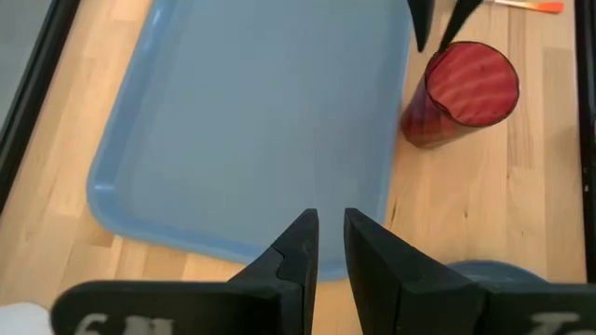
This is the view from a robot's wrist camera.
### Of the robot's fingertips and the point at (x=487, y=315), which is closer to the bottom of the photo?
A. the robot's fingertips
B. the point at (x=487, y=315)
B. the point at (x=487, y=315)

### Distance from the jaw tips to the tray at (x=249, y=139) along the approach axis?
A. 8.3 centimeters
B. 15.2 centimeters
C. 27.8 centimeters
C. 27.8 centimeters

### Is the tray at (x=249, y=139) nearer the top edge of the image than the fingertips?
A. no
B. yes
B. yes

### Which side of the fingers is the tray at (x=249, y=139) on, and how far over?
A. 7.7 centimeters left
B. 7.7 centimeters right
A. 7.7 centimeters left

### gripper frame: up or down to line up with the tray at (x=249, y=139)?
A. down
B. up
A. down

